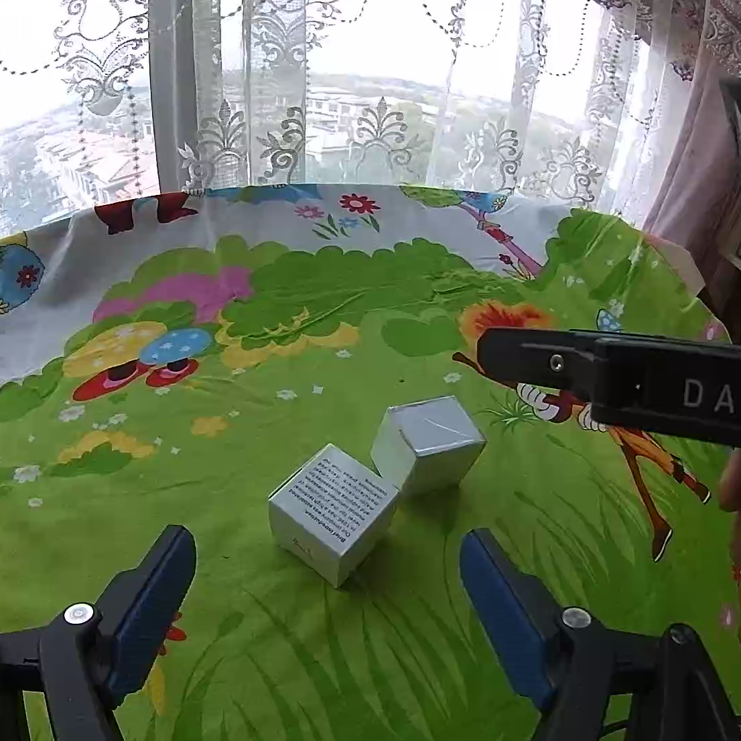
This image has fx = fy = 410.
Imagine someone sliding the plain box seen at <427, 443> over to the cartoon-printed cloth seen at <92, 380>. Right or left, in the image? left
Hey, quick question: would the plain box seen at <427, 443> be narrow enough for the gripper if the fingers open to 4 cm? Reply YES or NO. NO
